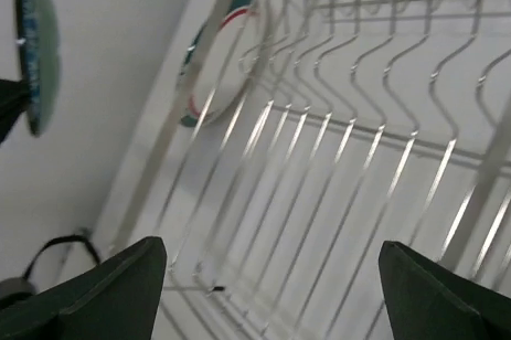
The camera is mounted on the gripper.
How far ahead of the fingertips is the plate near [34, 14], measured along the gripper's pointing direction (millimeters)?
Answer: Around 233 mm to go.
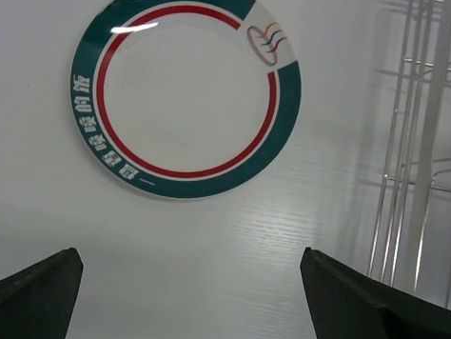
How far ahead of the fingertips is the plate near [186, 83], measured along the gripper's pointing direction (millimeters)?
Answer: Around 222 mm to go.
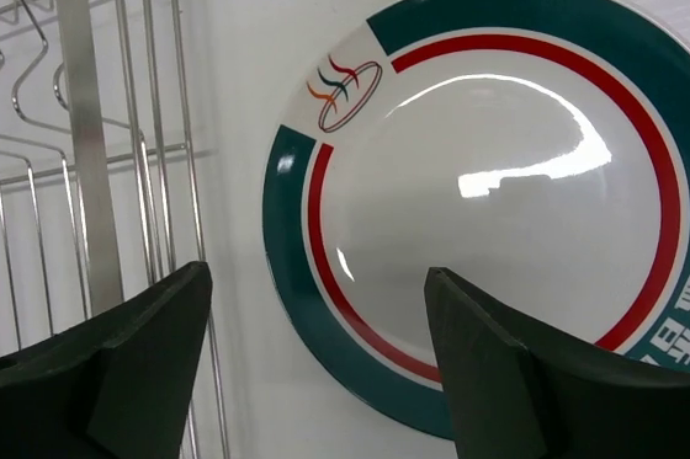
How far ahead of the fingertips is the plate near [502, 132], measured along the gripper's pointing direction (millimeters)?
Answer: Around 86 mm to go.
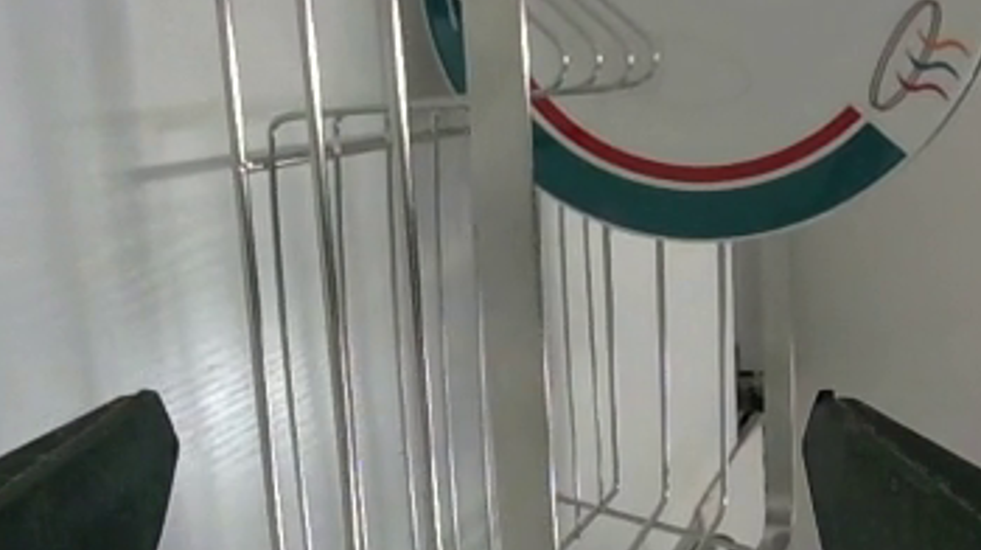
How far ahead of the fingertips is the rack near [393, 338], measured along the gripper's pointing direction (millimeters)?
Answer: Around 159 mm to go.
